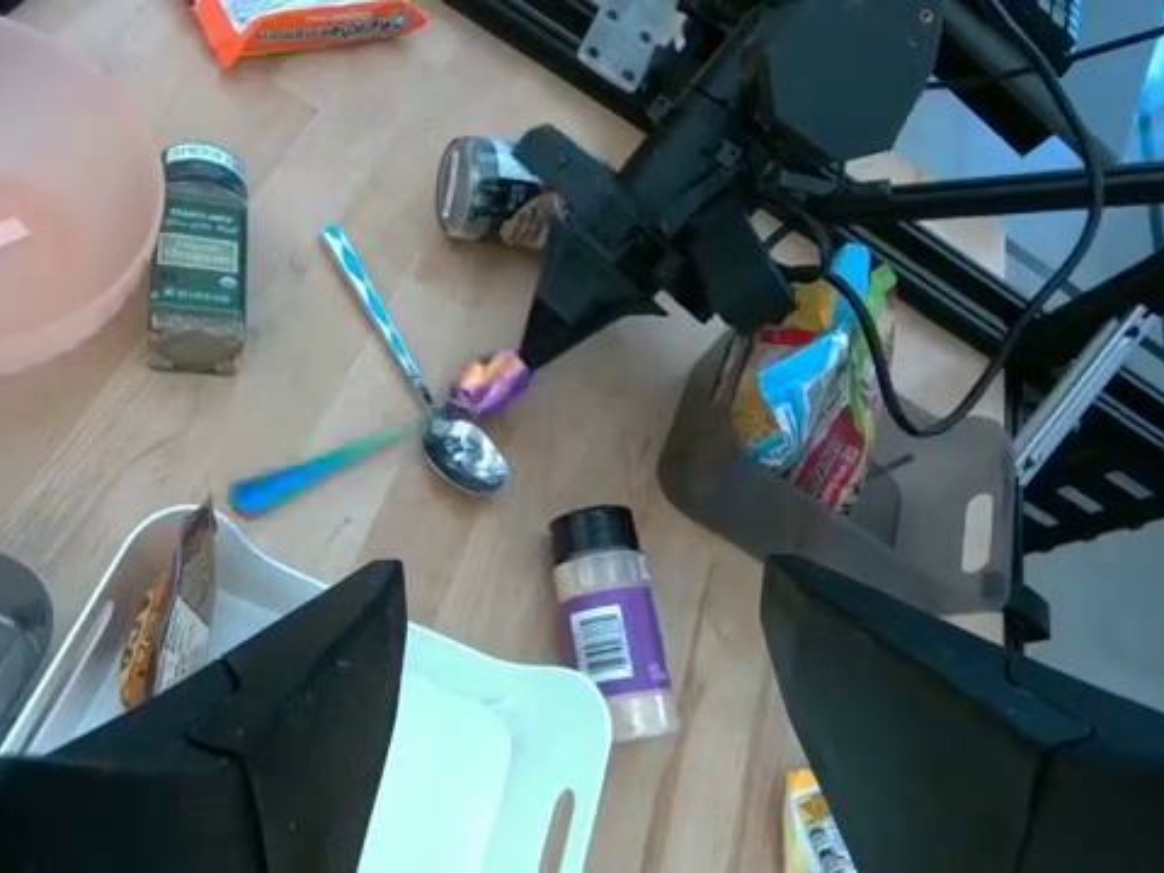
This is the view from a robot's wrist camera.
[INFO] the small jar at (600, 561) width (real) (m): 0.043
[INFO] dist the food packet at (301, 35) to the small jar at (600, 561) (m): 0.362
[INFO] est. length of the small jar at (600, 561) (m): 0.108
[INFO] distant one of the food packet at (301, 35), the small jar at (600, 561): food packet
